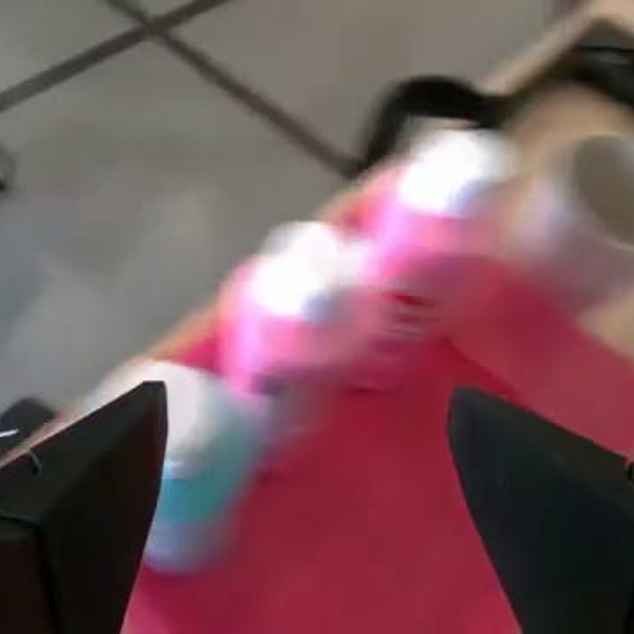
Would the pink bottle @ 434,231 be in the half of this photo touching the neighbouring image if the neighbour went on the right?
Answer: yes
If the pink bottle @ 434,231 were pushed to the right in the image, would it end up nearer the photo's centre?
Answer: no
